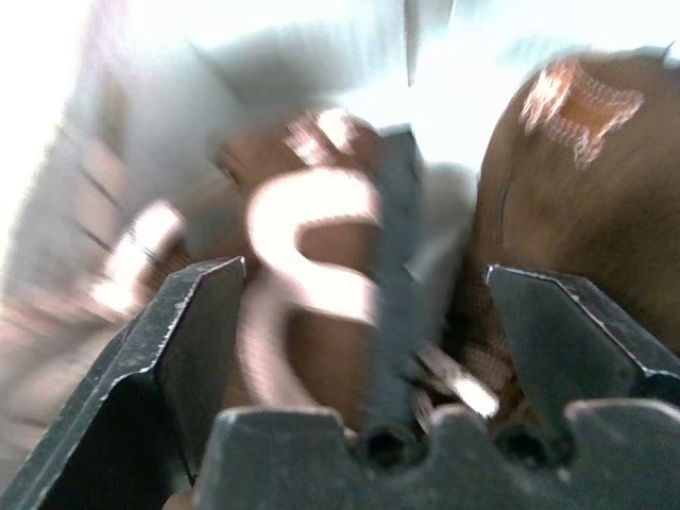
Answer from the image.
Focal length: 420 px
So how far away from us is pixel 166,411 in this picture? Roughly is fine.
0.06 m
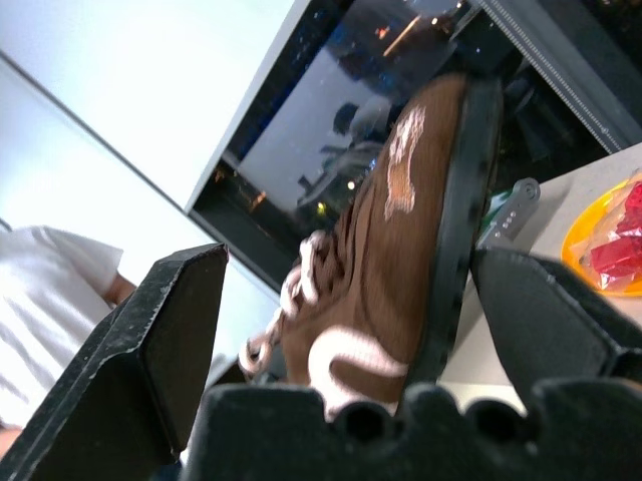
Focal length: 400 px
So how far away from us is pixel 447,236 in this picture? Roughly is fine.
0.11 m
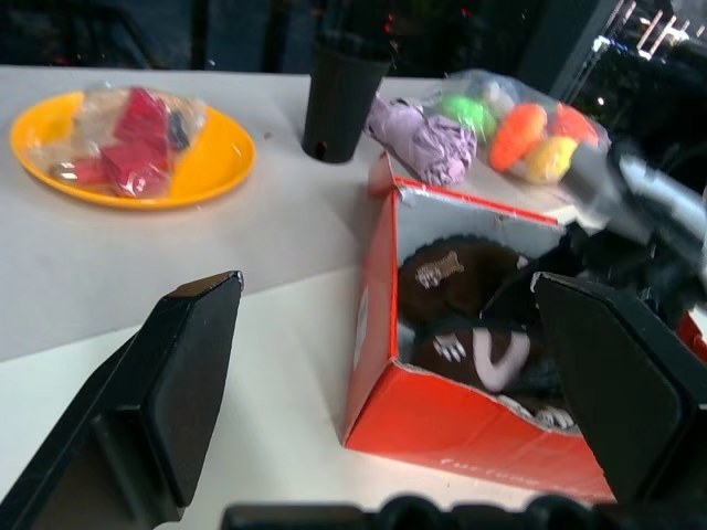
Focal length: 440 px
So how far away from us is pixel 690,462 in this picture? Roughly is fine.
0.06 m
